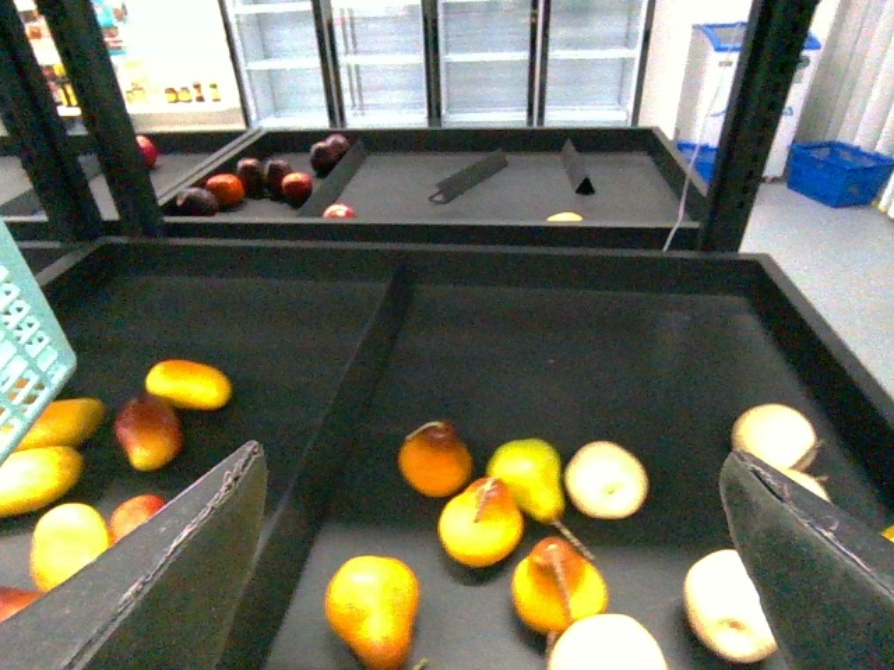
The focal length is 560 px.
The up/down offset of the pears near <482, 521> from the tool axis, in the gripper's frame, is 32.6 cm down.
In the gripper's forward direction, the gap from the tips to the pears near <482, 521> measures 28.1 cm.
